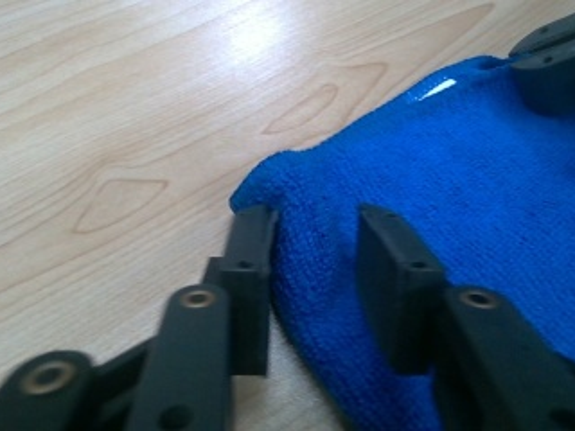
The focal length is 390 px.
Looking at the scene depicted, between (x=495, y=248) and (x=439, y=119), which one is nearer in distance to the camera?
(x=495, y=248)

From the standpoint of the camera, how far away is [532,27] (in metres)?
0.176

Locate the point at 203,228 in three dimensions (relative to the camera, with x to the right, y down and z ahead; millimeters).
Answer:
(-25, 4, 117)

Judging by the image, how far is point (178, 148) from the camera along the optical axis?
0.132m

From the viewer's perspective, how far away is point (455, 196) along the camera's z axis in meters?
0.108

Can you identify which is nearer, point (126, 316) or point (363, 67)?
point (126, 316)

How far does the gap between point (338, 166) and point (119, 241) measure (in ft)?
0.223

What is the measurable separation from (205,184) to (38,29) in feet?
0.351

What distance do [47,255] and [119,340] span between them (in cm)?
3.4

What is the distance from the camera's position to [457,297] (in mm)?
68

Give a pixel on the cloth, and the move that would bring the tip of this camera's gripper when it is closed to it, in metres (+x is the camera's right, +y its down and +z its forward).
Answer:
(505, 216), offset (0.052, -0.007, -0.009)

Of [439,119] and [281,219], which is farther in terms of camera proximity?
[439,119]

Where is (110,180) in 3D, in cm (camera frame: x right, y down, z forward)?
(-5.7, -1.1, 12.3)

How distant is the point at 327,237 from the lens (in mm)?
96

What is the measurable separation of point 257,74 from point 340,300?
9.9 cm

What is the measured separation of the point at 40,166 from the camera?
125mm

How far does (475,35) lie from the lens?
0.172 metres

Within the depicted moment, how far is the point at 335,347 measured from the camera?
3.36 inches
